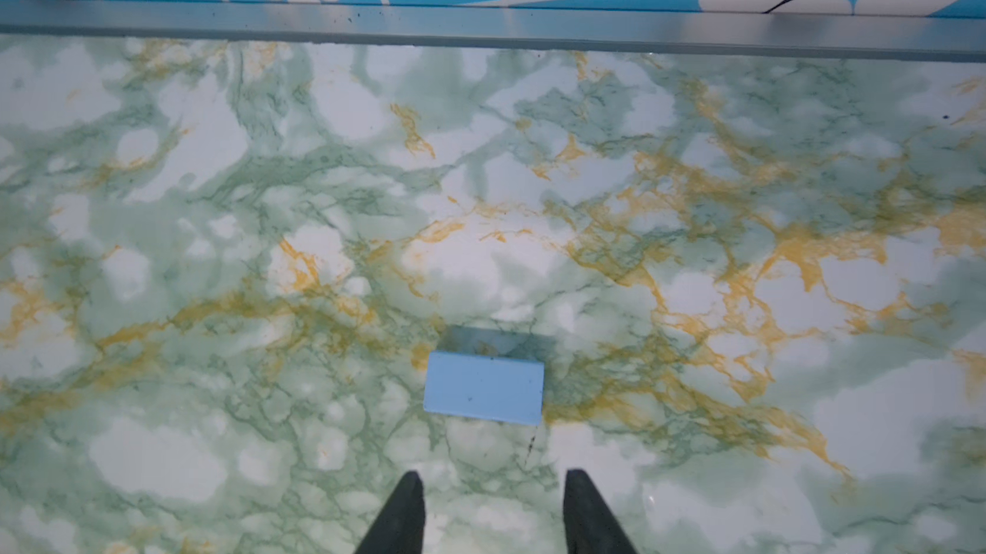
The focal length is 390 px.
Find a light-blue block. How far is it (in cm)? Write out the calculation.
Position in the image: (475, 387)
Opposite edges: (425, 382), (541, 394)
Apparent span = sqrt((541 - 425)^2 + (394 - 382)^2) = 117 px
True span: about 5.9 cm
Distance = focal length * true span / apparent span = 390 * 5.9 / 117 = 19.7 cm
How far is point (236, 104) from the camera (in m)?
0.253
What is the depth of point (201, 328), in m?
0.233
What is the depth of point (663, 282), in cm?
21.6
